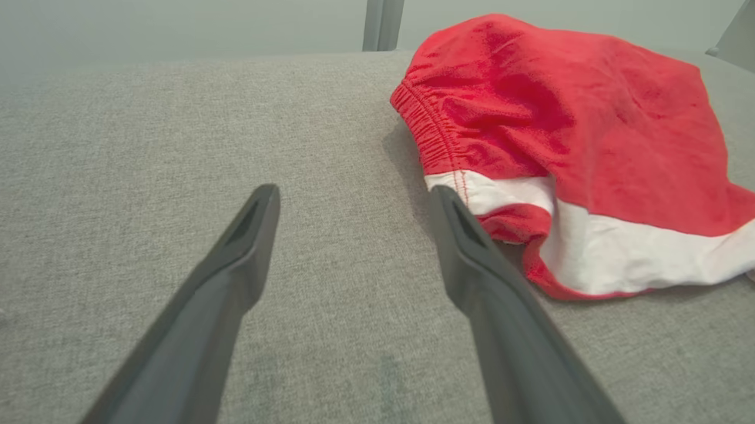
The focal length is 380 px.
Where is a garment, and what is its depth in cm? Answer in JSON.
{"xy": [560, 118], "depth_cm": 17.5}
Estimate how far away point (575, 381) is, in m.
0.057
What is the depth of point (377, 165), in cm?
23.5
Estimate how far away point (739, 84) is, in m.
0.423
